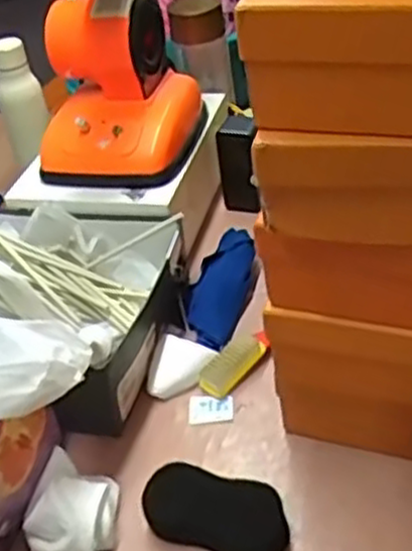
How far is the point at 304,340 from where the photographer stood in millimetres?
662

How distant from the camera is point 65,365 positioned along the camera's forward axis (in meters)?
0.664

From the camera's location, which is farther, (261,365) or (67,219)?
(67,219)

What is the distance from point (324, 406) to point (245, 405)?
0.115 metres

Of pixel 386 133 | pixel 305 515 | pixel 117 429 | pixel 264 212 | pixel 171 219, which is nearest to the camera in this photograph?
pixel 386 133

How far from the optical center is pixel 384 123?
1.623 ft

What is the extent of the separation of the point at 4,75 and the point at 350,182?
690 mm

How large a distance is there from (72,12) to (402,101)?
1.828ft

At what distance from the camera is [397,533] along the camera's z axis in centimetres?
68.0

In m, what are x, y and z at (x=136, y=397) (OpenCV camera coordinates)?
(-0.072, 0.124, 0.814)

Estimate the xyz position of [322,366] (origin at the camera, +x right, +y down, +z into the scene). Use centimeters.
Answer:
(10.3, 7.9, 67.6)

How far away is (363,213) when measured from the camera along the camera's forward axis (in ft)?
1.763

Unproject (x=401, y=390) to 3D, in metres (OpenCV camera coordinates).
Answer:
(0.166, 0.096, 0.655)

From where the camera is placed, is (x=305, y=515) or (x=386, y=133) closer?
(x=386, y=133)

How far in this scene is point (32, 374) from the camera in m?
0.641

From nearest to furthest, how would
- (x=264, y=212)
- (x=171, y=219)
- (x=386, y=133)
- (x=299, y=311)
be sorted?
(x=386, y=133)
(x=264, y=212)
(x=299, y=311)
(x=171, y=219)

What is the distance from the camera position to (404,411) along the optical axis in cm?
67.6

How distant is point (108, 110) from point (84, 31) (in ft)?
0.327

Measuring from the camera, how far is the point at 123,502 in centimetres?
73.9

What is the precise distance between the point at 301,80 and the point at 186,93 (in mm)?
556

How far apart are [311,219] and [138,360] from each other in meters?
0.327

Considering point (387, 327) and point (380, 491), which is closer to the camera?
point (387, 327)

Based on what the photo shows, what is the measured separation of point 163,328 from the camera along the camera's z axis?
882 mm
